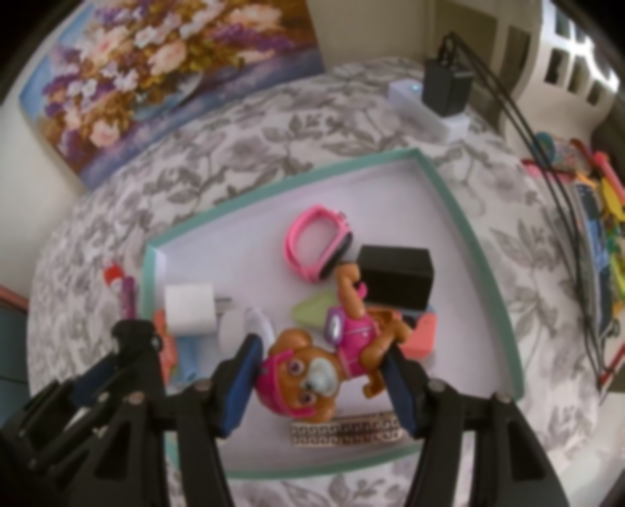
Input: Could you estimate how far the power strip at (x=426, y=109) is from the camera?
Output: Close to 0.211 m.
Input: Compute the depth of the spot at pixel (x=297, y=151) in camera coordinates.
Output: Depth: 0.249 m.
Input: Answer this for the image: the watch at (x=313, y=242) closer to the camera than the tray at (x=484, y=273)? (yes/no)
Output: no
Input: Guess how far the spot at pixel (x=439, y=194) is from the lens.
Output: Around 0.183 m.
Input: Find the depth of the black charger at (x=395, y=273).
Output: Somewhere near 0.141 m.
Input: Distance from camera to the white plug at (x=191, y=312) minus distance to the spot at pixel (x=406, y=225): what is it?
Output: Just about -0.027 m.
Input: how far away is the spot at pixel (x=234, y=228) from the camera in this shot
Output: I'd say 0.224 m.
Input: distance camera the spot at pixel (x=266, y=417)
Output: It's about 0.165 m away.
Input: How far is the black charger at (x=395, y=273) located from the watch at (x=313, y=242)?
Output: Estimated: 0.086 m.
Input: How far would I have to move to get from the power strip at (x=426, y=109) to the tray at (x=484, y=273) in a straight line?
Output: Looks like 0.201 m.
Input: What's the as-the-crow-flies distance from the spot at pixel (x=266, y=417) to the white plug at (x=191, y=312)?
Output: Estimated: 0.102 m.
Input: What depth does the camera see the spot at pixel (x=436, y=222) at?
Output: The camera is 0.191 m from the spot at pixel (x=436, y=222).
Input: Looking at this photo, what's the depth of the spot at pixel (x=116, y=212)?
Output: Depth: 0.297 m.
